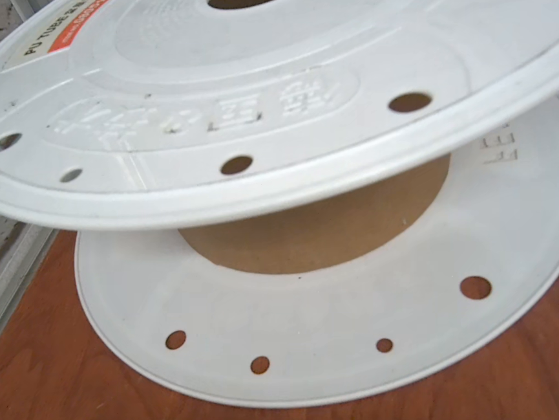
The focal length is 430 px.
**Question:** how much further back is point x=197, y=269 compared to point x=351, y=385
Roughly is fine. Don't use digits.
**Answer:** Seven centimetres

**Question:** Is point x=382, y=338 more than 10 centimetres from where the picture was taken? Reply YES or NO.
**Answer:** YES

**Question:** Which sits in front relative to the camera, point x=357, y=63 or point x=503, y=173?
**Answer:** Point x=357, y=63

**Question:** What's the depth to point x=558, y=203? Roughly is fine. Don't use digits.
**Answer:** Twenty-one centimetres

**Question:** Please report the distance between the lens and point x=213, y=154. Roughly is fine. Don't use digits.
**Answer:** Thirteen centimetres

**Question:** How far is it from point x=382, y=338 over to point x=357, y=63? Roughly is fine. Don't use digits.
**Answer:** Ten centimetres

